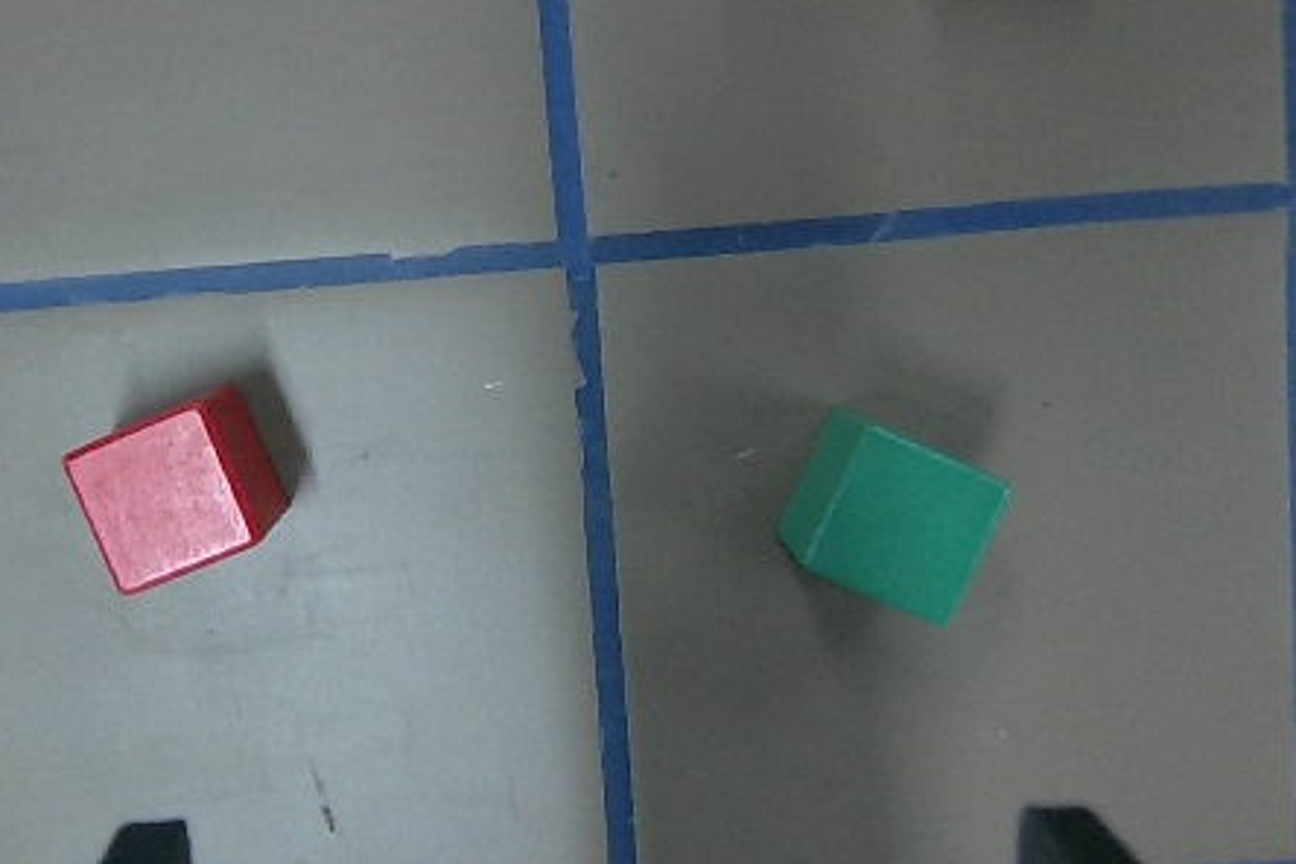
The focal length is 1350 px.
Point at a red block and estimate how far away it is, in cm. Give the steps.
Location: (179, 491)
Edge pixels: (90, 529), (267, 453)
Span in the image = √((267 − 90)² + (529 − 453)²) = 193 px
True span ≈ 6.1 cm
Distance from the camera = focal length × true span ÷ span in the image = 1350 × 6.1 ÷ 193 = 42.7 cm
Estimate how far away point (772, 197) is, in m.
0.452
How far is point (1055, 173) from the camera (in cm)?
44.9
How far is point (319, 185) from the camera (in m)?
0.454
